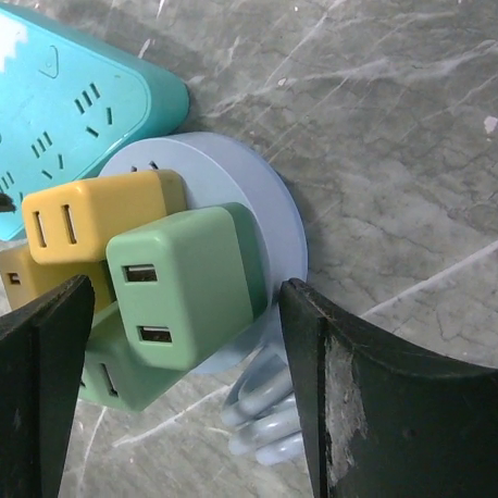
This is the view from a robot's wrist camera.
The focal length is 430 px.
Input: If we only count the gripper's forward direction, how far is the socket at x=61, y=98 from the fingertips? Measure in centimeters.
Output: 10.3 centimeters.
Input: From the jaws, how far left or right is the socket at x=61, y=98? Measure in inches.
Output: Left 2.7 inches.
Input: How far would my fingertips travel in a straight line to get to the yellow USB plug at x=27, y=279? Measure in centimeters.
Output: 6.1 centimeters.
